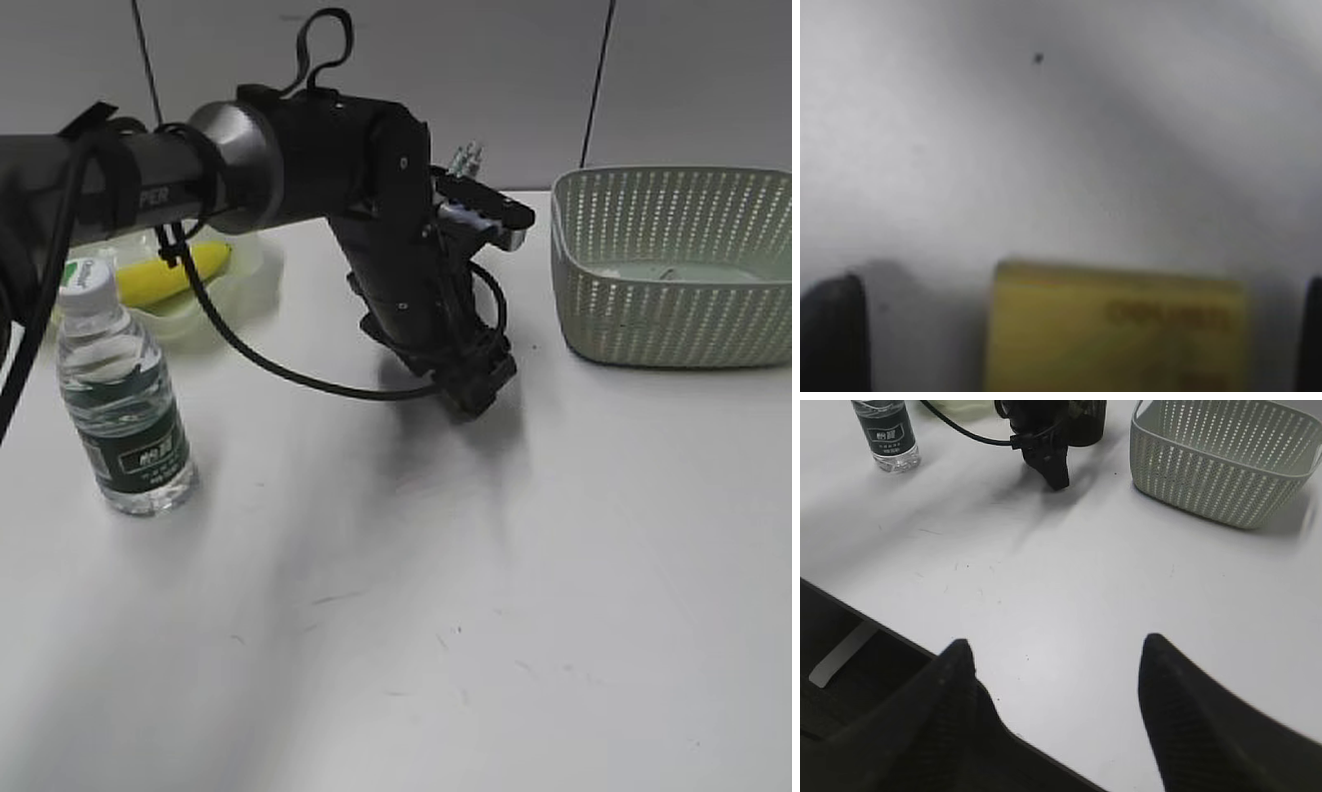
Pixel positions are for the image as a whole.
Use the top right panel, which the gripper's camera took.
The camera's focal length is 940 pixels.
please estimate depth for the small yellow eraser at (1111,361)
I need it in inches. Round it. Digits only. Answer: 5
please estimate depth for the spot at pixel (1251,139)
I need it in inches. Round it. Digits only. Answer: 5
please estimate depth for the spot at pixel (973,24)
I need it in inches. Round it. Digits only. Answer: 5
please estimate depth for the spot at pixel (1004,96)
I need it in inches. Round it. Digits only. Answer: 5
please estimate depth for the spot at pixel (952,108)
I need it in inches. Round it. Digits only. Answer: 5
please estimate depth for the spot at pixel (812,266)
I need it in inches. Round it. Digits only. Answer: 5
